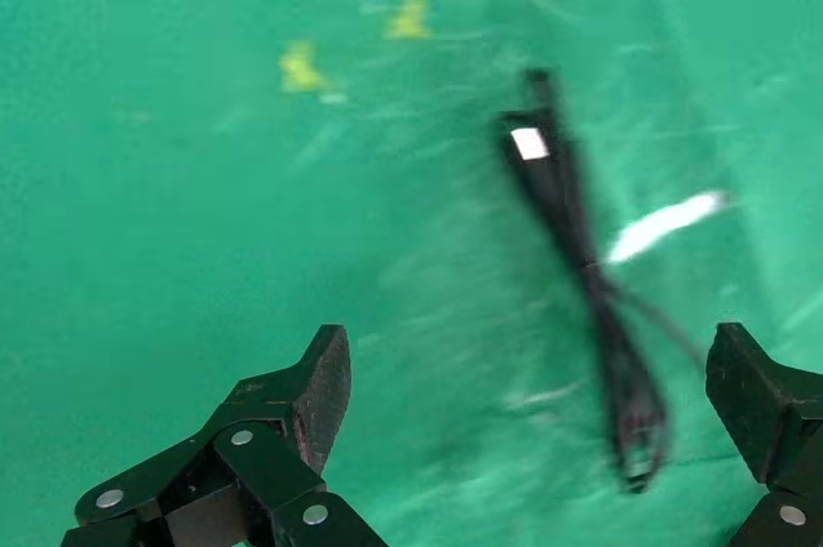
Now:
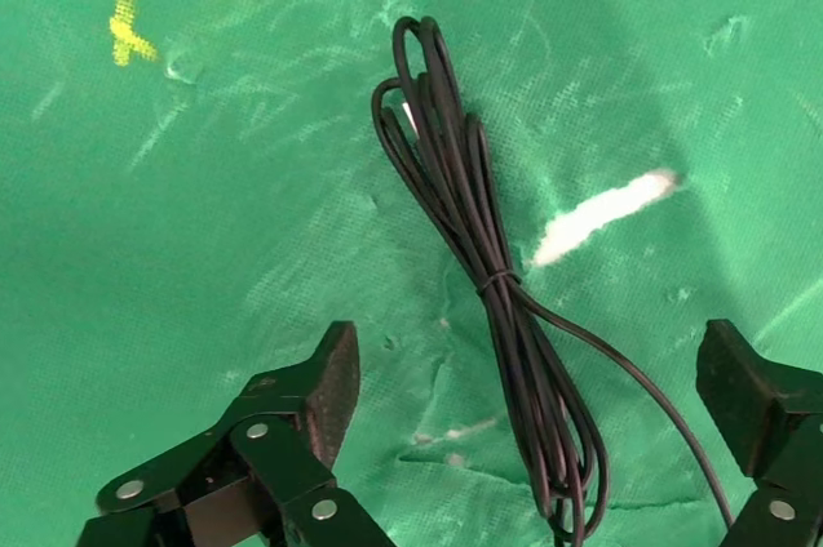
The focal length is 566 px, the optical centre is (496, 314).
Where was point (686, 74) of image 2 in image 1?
[734, 115]
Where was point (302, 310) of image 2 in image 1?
[421, 292]
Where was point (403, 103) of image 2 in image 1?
[512, 131]
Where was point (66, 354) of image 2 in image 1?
[229, 321]
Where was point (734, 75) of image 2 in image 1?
[772, 117]
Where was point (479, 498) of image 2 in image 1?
[557, 451]
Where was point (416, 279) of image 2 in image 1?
[515, 270]
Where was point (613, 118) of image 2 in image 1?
[675, 147]
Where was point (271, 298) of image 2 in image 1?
[398, 282]
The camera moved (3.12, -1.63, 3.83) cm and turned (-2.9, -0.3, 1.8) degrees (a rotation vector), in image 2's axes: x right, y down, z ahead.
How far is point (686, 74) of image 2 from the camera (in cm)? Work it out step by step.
Same point in image 1: (734, 115)
Lens distortion: small
Corrected for the turn = (734, 115) rotated by (2.9, 0.3, -1.8) degrees = (735, 74)
Shift in x = 735 - 686 = 49 px
Pixels from centre = 735 - 496 = 239 px
Depth = (focal length × move right - pixels from centre × move ahead) / shift = (566 × 3.12 - 239 × 3.83) / 49 = (1765.92 - 915.37) / 49 = 850.55 / 49 = 17.4 cm
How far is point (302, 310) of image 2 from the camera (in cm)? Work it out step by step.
Same point in image 1: (421, 292)
Lens distortion: small
Corrected for the turn = (421, 292) rotated by (2.9, 0.3, -1.8) degrees = (423, 266)
Shift in x = 423 - 302 = 121 px
Pixels from centre = 423 - 496 = -73 px
Depth = (focal length × move right - pixels from centre × move ahead) / shift = (566 × 3.12 - (-73) × 3.83) / 121 = (1765.92 - (-279.59)) / 121 = 2045.51 / 121 = 16.9 cm
